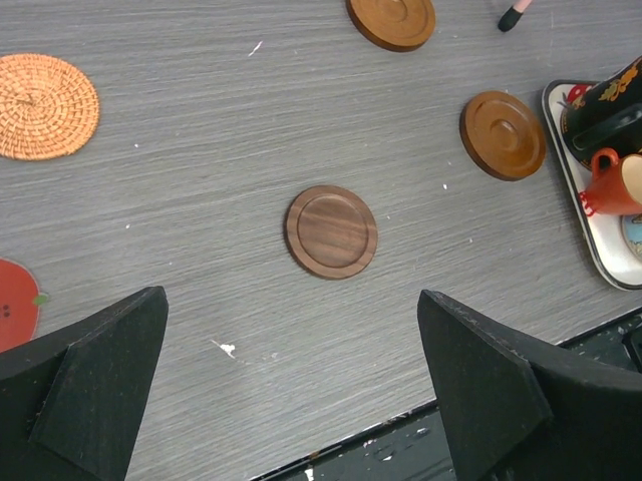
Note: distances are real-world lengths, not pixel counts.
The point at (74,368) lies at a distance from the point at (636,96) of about 551 millimetres.
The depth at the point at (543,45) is 583 millimetres.
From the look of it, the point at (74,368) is 85 millimetres from the camera.
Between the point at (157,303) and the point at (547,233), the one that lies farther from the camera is the point at (547,233).
